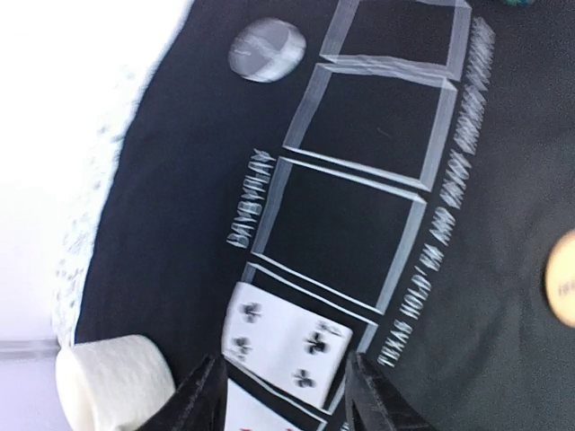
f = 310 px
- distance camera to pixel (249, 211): 22.2 centimeters.
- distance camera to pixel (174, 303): 24.9 centimeters.
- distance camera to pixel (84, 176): 40.1 centimeters.
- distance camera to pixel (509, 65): 14.2 centimeters.
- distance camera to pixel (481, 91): 15.1 centimeters.
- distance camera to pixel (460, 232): 14.9 centimeters.
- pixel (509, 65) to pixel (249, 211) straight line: 20.7 centimeters.
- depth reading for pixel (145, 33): 38.9 centimeters.
